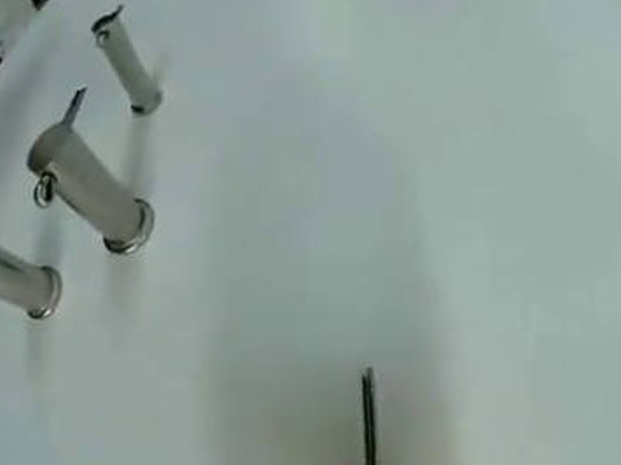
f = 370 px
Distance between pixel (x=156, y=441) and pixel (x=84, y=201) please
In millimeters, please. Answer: It's about 92 mm.
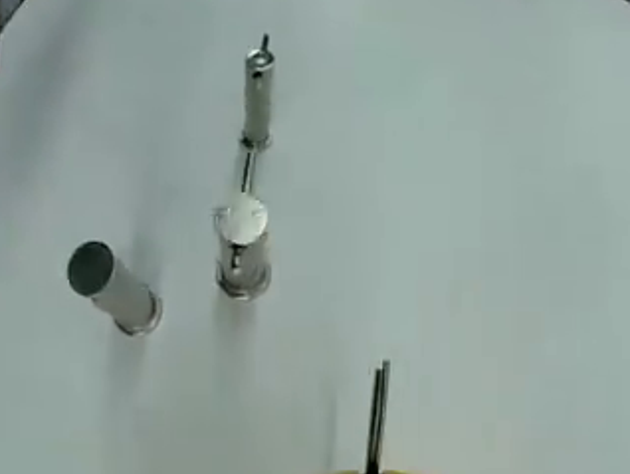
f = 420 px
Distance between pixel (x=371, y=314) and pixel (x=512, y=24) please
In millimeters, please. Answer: It's about 321 mm.
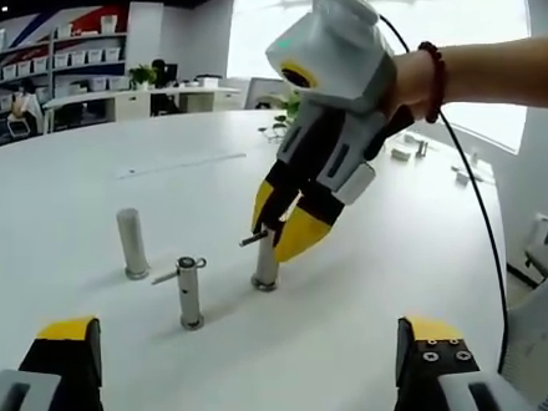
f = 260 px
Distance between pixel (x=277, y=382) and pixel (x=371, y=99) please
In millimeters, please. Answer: It's about 201 mm.
